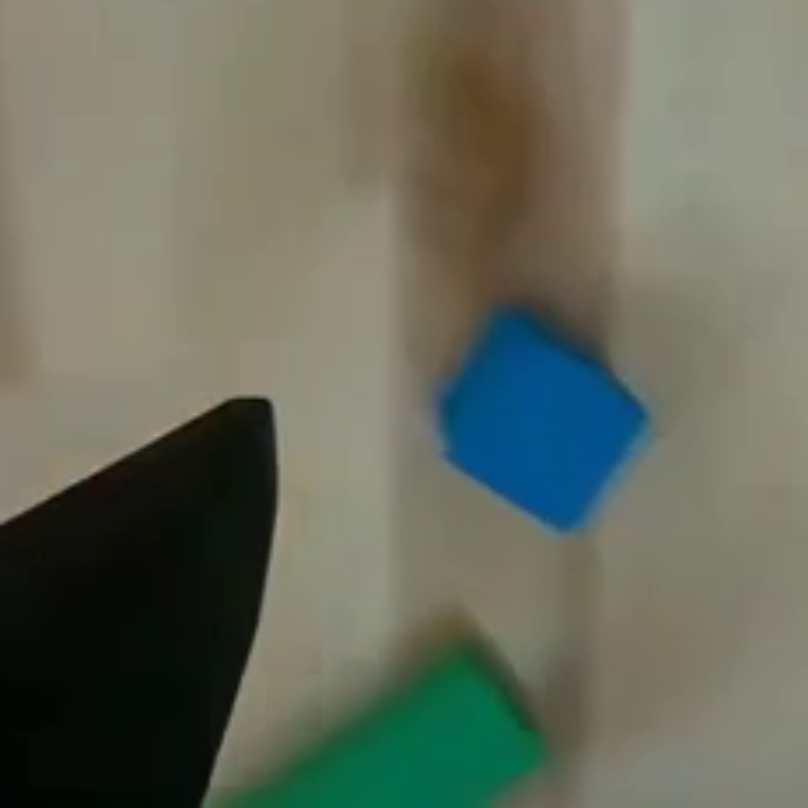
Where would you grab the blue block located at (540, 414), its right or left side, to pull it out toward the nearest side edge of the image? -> Right
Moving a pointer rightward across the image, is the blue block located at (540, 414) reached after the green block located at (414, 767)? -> Yes
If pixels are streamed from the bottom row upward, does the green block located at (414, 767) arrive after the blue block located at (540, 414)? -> No
